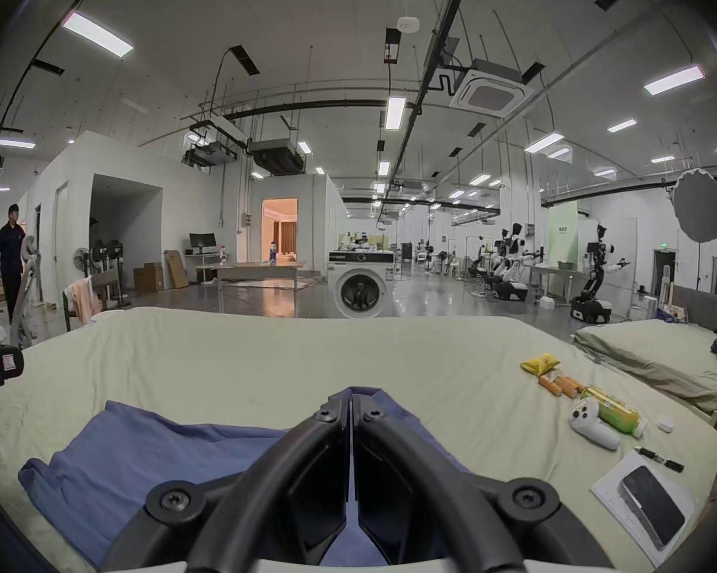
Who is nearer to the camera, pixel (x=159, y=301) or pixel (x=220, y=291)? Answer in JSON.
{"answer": "pixel (x=220, y=291)"}
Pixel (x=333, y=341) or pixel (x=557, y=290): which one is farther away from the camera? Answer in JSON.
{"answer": "pixel (x=557, y=290)"}
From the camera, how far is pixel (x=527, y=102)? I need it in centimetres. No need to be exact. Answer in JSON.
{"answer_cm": 353}
